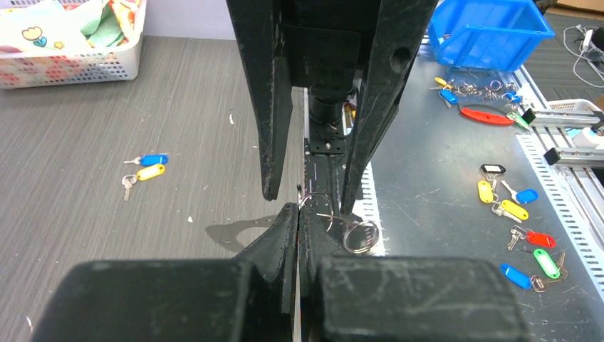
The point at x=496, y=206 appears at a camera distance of 56 centimeters.
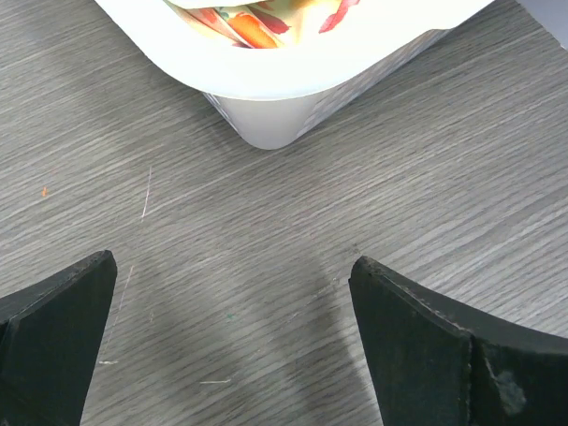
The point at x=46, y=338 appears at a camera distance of 9 centimeters.
